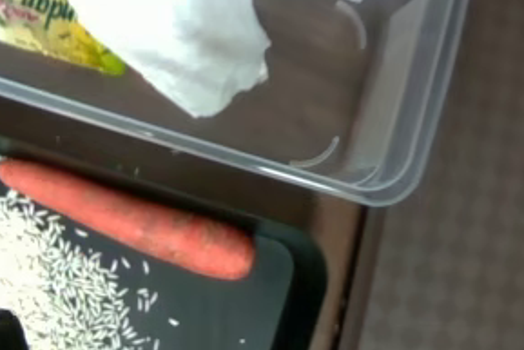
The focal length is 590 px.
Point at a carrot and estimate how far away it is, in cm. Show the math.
Position in the image: (171, 234)
Edges: (0, 180), (252, 261)
Size in pixels = √((252 - 0)² + (261 - 180)²) = 265 px
Real size ≈ 13.1 cm
Distance = focal length × real size / size in pixels = 590 × 13.1 / 265 = 29.2 cm
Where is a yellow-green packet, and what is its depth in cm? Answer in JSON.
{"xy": [26, 19], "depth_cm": 29.5}
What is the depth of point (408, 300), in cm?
33.0
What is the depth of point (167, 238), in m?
0.287
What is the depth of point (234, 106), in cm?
32.8
